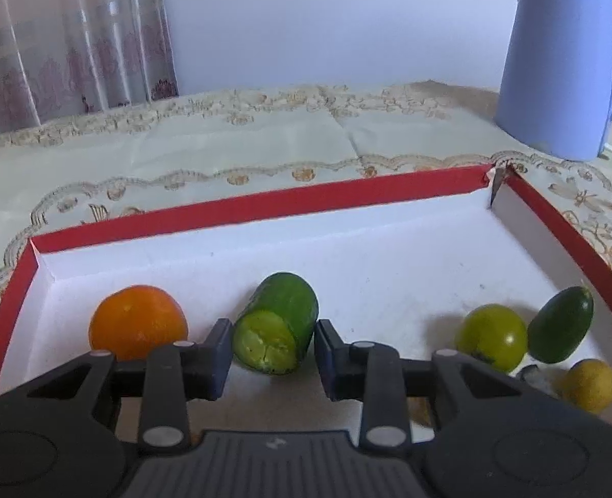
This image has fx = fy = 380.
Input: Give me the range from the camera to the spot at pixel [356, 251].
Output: It's roughly 221 mm from the lens.
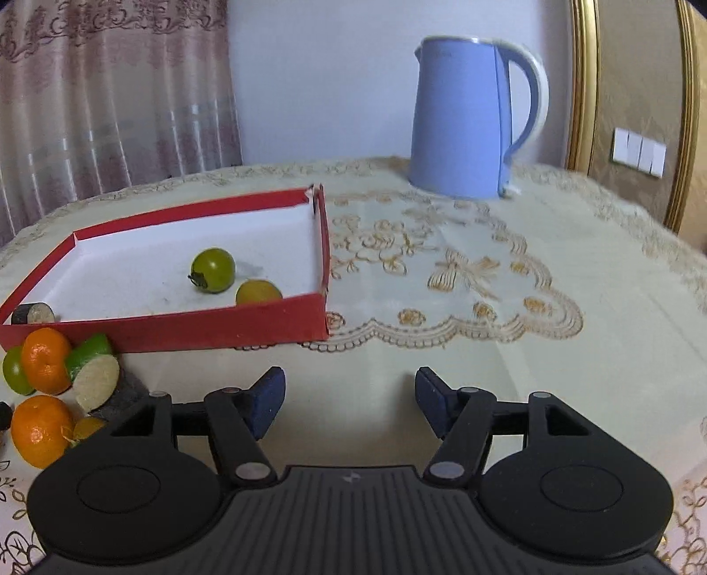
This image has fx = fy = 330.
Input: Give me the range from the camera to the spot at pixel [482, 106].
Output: It's roughly 349 mm from the lens.
